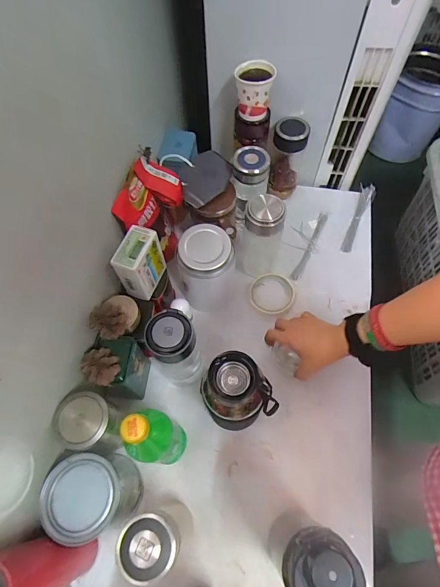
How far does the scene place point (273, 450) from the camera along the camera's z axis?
553mm

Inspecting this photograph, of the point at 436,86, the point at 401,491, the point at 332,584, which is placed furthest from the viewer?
the point at 436,86

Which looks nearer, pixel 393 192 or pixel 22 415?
pixel 22 415

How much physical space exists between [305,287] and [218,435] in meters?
0.321

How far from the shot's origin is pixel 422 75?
108.7 centimetres

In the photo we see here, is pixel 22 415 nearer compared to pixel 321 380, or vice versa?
pixel 22 415

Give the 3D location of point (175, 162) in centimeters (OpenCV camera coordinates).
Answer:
(-8.3, -24.3, 64.5)

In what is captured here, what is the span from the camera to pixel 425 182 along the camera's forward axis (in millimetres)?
1037

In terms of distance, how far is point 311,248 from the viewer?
0.719 metres

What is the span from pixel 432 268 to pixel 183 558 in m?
0.931

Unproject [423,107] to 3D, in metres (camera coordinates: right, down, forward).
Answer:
(0.678, -0.620, 1.155)

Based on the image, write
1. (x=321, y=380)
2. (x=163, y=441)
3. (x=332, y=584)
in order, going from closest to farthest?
(x=332, y=584) < (x=163, y=441) < (x=321, y=380)

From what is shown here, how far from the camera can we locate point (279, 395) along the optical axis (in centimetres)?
57.6

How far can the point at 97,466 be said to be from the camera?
454 mm

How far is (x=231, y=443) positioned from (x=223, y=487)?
63mm

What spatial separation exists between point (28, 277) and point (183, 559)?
1.524ft

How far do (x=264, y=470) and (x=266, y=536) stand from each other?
86 mm

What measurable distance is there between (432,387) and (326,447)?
587 mm

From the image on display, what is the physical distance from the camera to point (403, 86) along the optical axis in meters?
1.082

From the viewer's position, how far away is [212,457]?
0.551 meters

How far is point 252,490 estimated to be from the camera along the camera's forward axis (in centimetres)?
53.0

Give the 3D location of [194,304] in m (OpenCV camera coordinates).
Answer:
(-0.048, 0.021, 0.664)

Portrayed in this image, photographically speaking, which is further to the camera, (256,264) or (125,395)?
(256,264)
